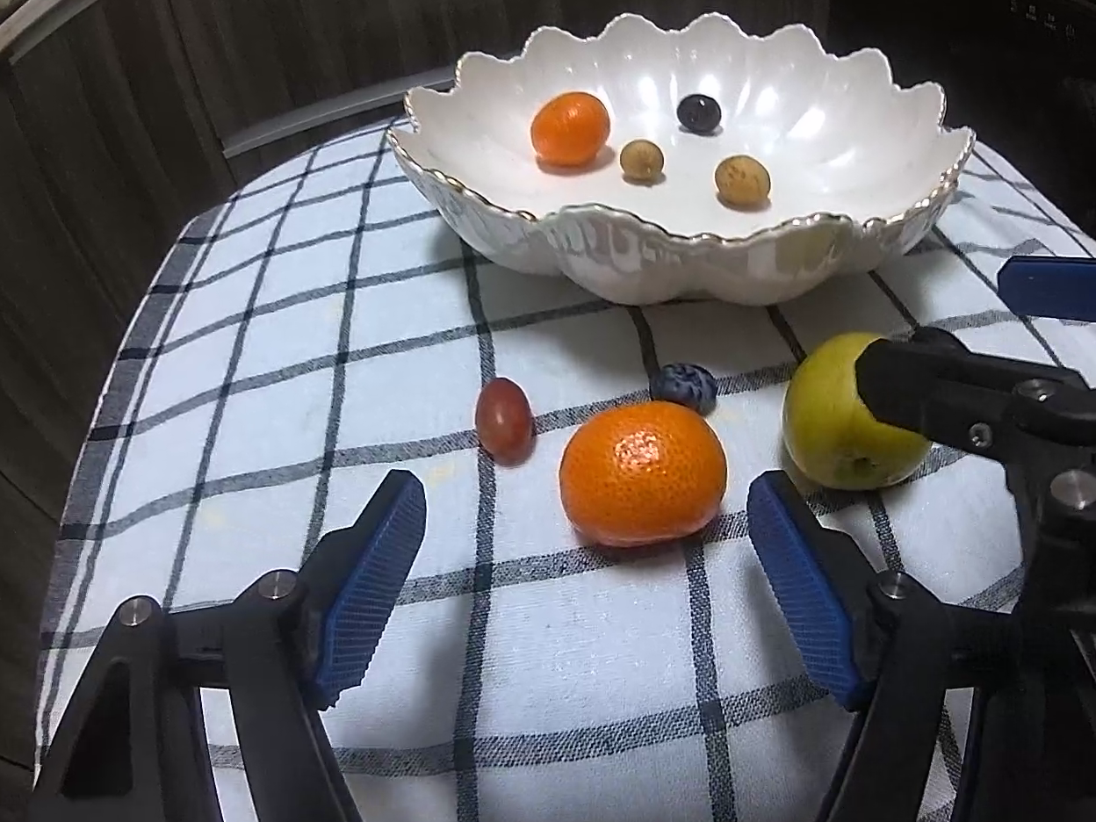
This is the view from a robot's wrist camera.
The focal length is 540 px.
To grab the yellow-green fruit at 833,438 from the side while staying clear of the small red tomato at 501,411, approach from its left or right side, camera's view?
Right

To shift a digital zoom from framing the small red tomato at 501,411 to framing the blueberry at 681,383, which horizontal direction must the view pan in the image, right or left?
Right

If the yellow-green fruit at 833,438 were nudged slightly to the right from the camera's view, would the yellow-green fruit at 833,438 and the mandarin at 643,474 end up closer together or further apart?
Further apart

